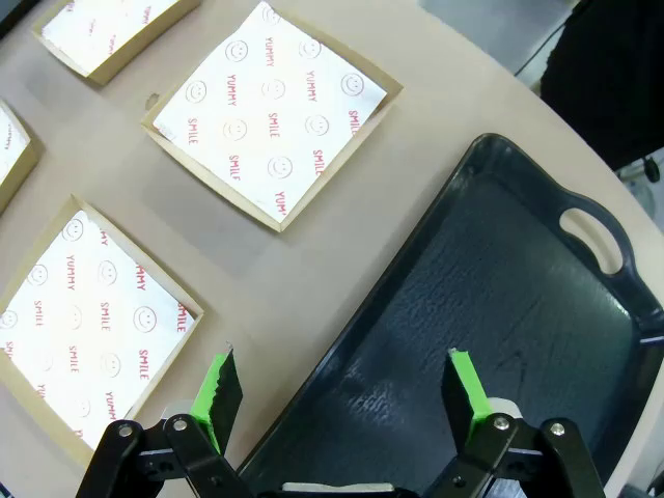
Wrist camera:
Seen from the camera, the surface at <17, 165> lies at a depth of 212 mm.
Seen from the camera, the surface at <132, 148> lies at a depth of 250 mm.
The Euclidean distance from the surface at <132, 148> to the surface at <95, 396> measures 186 mm.
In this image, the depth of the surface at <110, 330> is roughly 227 mm.
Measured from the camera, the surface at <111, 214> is 240 mm away.
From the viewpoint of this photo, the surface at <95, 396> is 217 mm away.
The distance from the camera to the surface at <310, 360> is 243 mm.
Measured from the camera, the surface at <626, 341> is 281 mm away.
